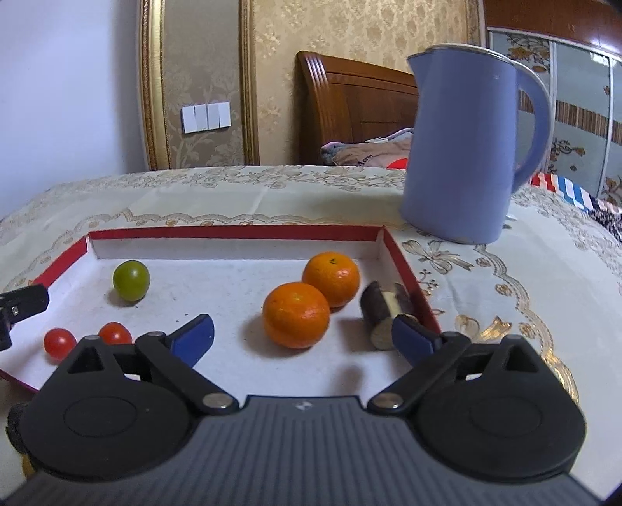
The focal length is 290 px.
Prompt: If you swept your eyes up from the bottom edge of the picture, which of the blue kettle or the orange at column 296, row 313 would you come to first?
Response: the orange

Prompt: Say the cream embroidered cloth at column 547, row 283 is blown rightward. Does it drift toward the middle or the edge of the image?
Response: the edge

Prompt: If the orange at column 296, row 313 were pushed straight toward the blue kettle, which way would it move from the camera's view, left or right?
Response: right

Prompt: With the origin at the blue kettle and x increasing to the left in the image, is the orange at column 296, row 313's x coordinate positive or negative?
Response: positive

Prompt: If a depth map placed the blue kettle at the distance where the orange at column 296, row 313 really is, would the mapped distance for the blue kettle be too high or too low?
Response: too low

